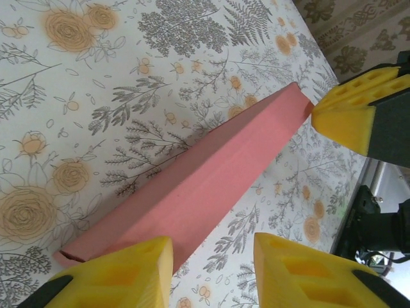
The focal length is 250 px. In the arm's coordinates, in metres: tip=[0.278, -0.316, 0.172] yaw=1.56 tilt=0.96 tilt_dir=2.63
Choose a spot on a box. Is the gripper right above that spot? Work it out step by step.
Box: at (193, 185)
Going straight down, the gripper lands at: (174, 246)
Offset right in the image ~ 0.011 m
Offset up in the image ~ 0.031 m
Image right, in the arm's axes = (cos(yaw), sin(yaw)) = (cos(1.56), sin(1.56)) = (0.011, 1.000)
Image up, in the arm's axes = (-sin(yaw), cos(yaw)) = (-1.000, 0.011)
Move = offset right * image right + offset up * image up = 0.011 * (0.011, 1.000) + 0.031 * (-1.000, 0.011) = (-0.031, 0.011) m
Goal = tip + move = (0.278, -0.316) + (-0.031, 0.011) = (0.247, -0.305) m
Distance to move = sqrt((-0.031)**2 + 0.011**2) = 0.033 m
Lined up (within 0.02 m)? 0.033 >= 0.02, so no
